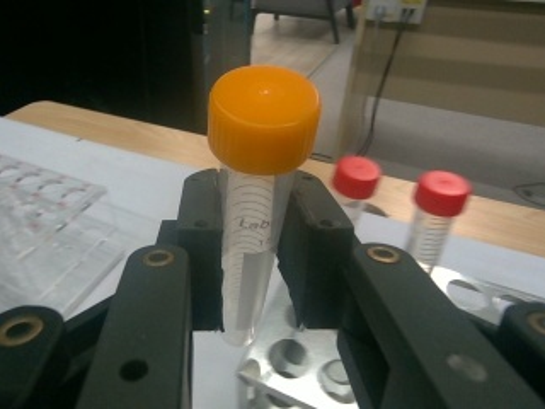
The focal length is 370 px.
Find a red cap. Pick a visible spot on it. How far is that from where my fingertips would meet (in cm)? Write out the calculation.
Where the fingertips would meet: at (252, 225), depth ≈ 11.2 cm
Red cap: at (356, 174), depth ≈ 16.9 cm
Ahead = object depth − fingertip depth = 16.9 − 11.2 = 5.7 cm
Right of the fingertips ≈ 5.2 cm
Down from the fingertips ≈ -2.0 cm
Total distance = √(ahead² + right² + down²) = √(5.7² + 5.2² + (-2.0)²) = 8.0 cm
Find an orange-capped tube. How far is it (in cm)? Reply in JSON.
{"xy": [264, 104], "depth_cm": 6.0}
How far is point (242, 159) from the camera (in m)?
0.06
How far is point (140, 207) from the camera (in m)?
0.36
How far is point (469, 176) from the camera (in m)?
1.58
